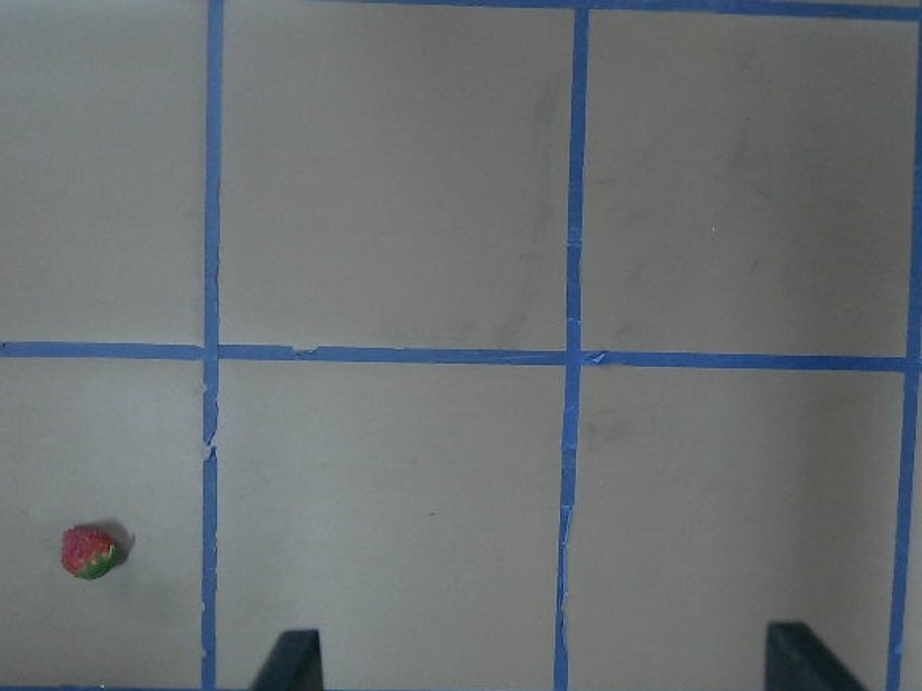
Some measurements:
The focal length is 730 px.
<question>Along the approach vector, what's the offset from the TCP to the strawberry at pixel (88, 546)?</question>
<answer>302 millimeters</answer>
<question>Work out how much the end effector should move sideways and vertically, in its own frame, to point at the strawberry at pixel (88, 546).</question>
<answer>left: 271 millimeters; down: 82 millimeters</answer>
